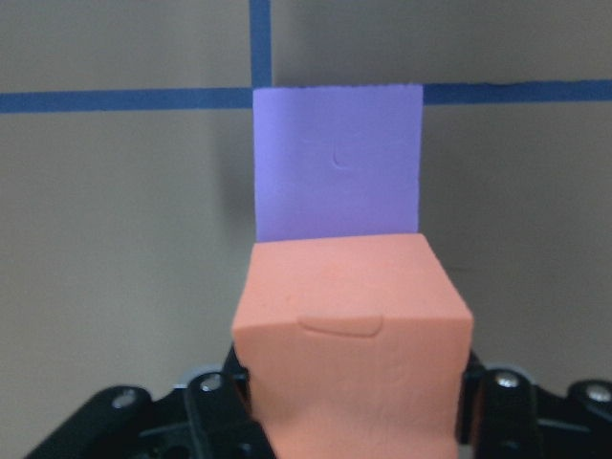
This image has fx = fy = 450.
The distance from the camera to the spot at pixel [482, 336] exceeds that to the orange block at [354, 334] by 114 millimetres.
From the viewpoint of this photo, the spot at pixel [259, 318] is 118 millimetres away.
The 3D distance between the spot at pixel [54, 356] and the orange block at [354, 334] comes to 200 millimetres.
As far as I can tell, the spot at pixel [54, 356] is 242 millimetres from the camera.
The estimated depth of the spot at pixel [371, 430] from the camera is 126 millimetres.
